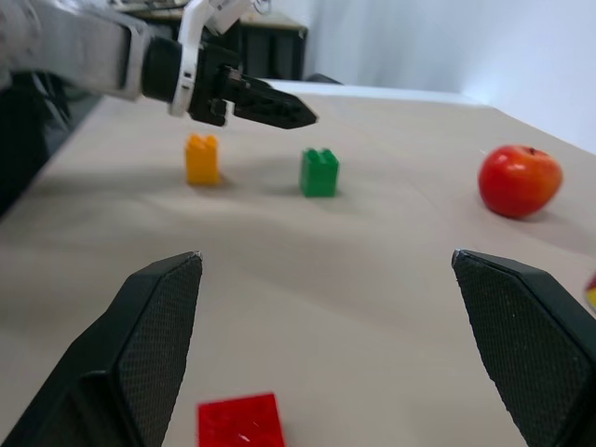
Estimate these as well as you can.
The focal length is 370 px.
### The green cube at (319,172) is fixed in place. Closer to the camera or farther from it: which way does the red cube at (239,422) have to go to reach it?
farther

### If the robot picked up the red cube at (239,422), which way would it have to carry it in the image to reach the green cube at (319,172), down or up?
up

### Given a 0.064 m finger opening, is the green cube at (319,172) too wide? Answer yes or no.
No.

